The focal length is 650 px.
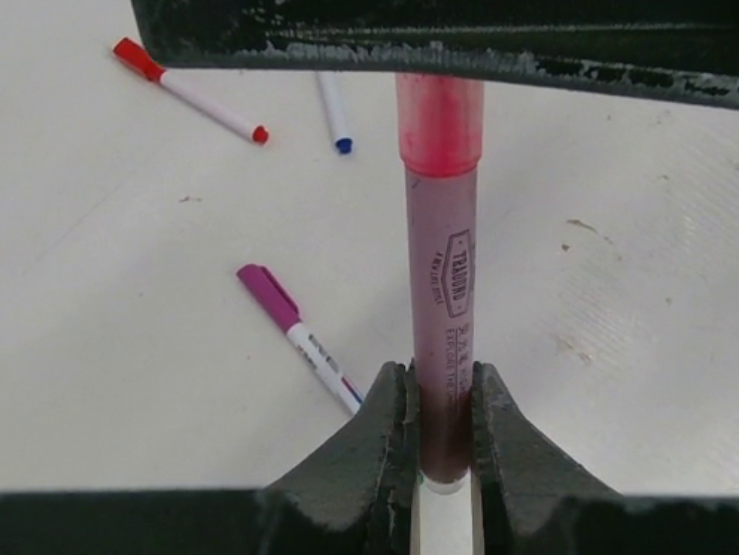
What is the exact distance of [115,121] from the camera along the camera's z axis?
0.392m

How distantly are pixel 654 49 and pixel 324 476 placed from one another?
0.219 ft

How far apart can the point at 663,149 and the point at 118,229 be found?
0.996ft

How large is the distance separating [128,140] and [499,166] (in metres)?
0.209

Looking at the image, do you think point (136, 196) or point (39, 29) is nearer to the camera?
point (136, 196)

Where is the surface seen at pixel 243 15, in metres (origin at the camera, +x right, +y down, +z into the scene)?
(-0.013, -0.027, 0.071)

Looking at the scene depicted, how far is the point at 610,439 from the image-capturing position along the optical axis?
0.990 feet

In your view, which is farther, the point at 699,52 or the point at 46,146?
the point at 46,146

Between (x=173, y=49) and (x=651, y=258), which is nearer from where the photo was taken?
(x=173, y=49)

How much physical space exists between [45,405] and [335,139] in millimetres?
200

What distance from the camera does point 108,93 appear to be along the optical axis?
0.399 metres

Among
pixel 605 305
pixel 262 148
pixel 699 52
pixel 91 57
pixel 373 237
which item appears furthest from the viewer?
pixel 91 57

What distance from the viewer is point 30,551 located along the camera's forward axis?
0.126 ft

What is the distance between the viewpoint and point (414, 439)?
106 millimetres

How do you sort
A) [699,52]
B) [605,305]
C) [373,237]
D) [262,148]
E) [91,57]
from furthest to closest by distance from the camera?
[91,57]
[262,148]
[373,237]
[605,305]
[699,52]

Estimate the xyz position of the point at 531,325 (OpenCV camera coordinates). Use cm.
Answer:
(8.3, 2.5, 32.5)

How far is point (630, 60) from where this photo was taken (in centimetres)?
6.9

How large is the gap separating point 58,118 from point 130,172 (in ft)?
0.189

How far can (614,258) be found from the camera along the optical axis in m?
0.331

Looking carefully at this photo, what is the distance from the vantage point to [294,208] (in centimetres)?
36.1

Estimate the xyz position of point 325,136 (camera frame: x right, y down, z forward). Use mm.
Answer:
(-23, -79, 373)

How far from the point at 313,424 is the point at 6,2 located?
0.325 metres

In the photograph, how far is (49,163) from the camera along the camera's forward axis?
38.7 cm
